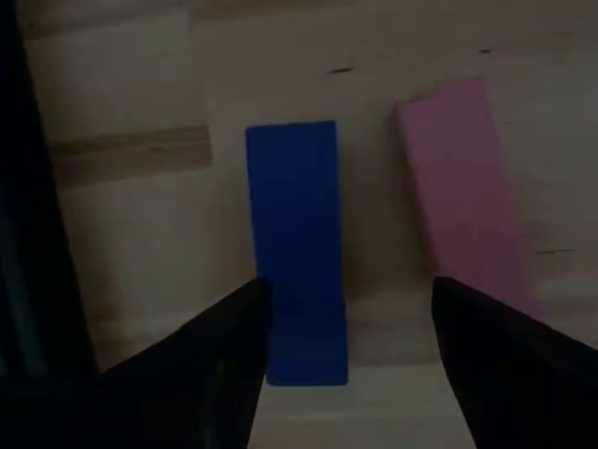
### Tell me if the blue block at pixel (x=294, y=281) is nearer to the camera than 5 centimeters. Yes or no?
no

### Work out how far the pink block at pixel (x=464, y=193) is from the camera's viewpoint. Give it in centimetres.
about 11.0 centimeters

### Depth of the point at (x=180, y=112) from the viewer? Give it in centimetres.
about 13.2 centimeters

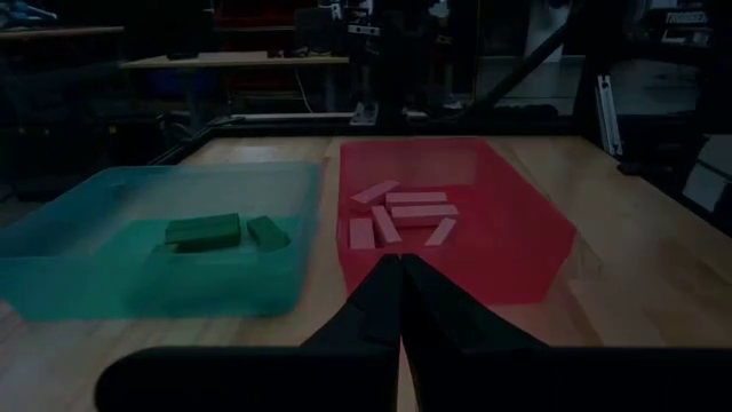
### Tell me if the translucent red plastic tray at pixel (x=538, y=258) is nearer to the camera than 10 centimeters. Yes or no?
no

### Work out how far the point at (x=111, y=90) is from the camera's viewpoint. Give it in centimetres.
about 335.3 centimeters

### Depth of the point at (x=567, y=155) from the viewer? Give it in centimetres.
about 61.4 centimeters

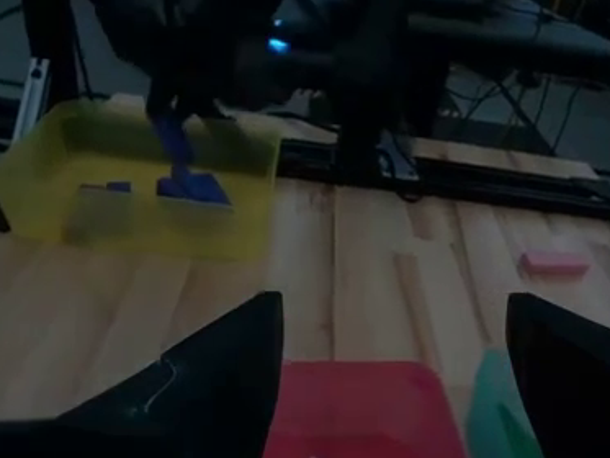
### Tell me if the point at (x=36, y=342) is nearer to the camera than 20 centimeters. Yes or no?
no

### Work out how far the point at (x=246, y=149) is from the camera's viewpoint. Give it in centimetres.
about 64.0 centimeters

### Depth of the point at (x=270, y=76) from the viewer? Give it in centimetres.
about 44.4 centimeters

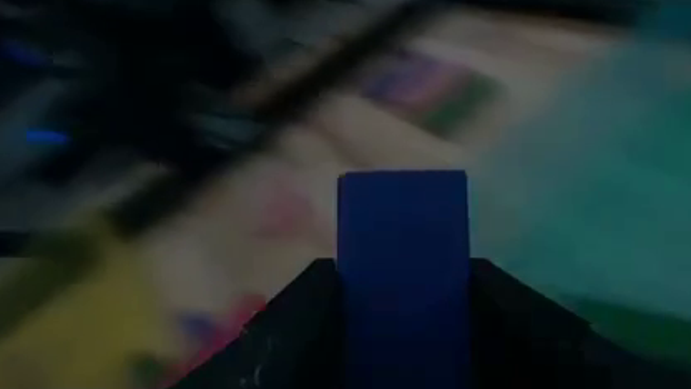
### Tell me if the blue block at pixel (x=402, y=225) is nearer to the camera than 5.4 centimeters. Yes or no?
no

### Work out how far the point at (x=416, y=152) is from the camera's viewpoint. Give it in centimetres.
about 45.6 centimeters

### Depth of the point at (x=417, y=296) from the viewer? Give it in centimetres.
about 9.3 centimeters

